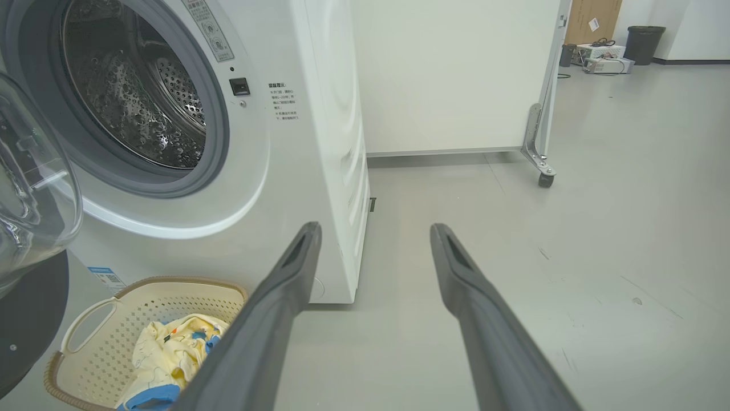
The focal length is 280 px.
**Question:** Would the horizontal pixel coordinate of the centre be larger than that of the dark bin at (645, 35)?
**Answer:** no

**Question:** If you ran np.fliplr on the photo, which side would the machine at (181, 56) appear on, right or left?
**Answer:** right

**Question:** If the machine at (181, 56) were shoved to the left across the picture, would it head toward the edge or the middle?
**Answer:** the edge

